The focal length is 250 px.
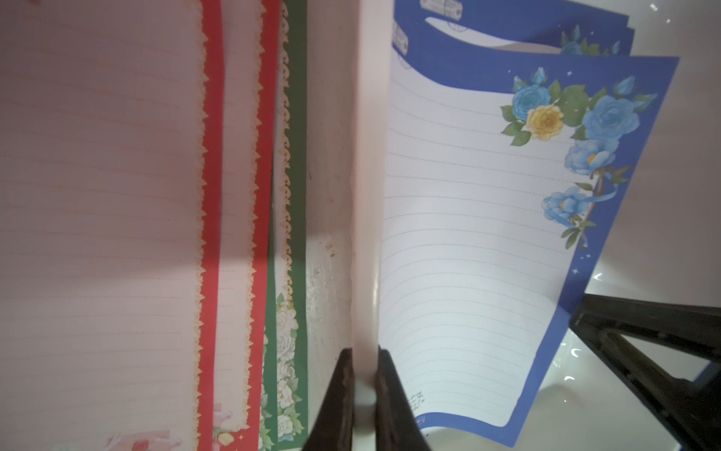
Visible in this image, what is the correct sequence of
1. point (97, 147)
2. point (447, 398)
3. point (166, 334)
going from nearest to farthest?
point (97, 147) → point (166, 334) → point (447, 398)

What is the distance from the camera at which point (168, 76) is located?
10.2cm

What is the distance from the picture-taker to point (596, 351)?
0.467 ft

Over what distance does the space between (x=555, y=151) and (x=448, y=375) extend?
0.160 meters

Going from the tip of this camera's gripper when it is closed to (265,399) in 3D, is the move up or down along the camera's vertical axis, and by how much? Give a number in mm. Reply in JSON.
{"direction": "down", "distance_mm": 49}

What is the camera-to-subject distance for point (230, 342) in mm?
137

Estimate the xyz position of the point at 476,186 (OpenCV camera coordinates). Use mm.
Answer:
(68, -20, 150)

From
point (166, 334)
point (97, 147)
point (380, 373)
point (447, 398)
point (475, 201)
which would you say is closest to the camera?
point (380, 373)

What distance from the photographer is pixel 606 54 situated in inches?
5.76

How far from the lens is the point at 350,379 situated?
0.255 feet

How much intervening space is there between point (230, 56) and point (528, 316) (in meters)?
0.237

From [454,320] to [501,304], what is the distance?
0.037 meters

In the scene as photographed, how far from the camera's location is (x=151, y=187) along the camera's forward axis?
0.109m

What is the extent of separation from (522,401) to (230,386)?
0.720ft

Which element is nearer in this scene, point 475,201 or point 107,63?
point 107,63

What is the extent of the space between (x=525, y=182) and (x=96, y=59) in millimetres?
212

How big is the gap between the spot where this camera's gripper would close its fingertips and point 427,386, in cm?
11.5

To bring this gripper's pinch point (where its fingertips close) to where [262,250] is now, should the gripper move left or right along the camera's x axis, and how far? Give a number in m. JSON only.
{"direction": "left", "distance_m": 0.051}

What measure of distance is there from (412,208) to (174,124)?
0.388ft

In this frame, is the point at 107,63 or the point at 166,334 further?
the point at 166,334

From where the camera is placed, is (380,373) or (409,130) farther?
(409,130)

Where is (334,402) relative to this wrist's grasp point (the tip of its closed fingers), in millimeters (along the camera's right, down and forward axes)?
(-7, -5, -27)

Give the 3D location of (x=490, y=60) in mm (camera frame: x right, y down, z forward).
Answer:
(68, -80, 133)

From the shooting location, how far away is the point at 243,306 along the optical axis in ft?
0.441

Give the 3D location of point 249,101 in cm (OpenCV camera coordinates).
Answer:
(-5.0, -5.0, 11.2)

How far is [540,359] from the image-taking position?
19.9 cm

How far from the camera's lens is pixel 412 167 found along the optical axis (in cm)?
13.7
